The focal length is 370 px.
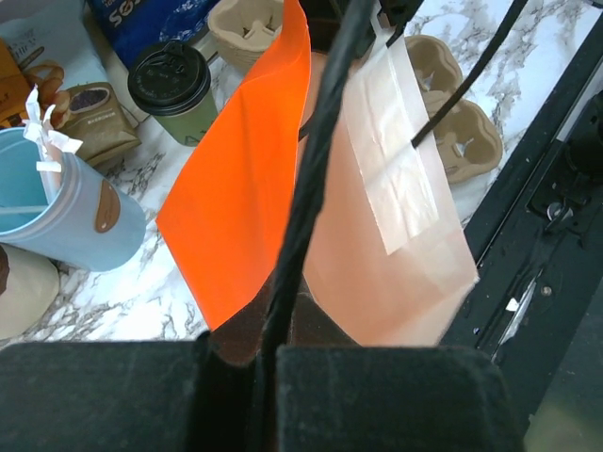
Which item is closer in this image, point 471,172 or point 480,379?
point 480,379

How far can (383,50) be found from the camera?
0.751 ft

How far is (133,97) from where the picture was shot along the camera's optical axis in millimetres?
392

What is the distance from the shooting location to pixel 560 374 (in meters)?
0.397

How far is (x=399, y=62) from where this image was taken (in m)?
0.226

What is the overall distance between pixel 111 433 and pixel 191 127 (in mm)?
445

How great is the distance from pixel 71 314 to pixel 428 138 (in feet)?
1.446

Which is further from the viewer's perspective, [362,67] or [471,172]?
[471,172]

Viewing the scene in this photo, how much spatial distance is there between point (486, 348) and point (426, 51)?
1.263 feet

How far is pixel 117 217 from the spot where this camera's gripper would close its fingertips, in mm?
319

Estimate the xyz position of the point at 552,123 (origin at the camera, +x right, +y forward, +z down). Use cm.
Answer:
(33.4, 49.0, -14.3)

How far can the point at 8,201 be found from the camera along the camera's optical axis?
36.6cm

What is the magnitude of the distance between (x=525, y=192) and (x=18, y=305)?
600 mm

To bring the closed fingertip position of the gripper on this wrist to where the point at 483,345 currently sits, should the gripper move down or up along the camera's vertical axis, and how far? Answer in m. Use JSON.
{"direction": "down", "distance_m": 0.110}

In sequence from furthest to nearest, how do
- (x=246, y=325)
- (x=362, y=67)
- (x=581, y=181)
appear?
(x=581, y=181), (x=362, y=67), (x=246, y=325)

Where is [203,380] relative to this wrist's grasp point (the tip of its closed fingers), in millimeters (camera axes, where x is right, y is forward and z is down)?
(-4, -111, -3)

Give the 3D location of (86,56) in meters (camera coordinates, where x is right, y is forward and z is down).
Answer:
(-0.277, 0.463, -0.220)

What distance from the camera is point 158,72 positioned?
395 mm

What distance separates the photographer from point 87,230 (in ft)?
1.192

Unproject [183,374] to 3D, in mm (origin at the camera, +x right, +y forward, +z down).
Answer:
(-11, 33, 13)

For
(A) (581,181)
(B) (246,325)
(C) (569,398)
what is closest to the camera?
(B) (246,325)

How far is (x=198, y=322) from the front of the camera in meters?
0.429

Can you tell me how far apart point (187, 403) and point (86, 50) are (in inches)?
22.25

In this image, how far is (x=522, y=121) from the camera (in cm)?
49.2

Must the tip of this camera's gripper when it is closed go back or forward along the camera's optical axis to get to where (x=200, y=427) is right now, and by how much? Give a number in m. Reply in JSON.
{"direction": "back", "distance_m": 0.111}

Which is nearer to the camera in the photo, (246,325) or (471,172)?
(246,325)

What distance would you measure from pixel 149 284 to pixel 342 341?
413mm
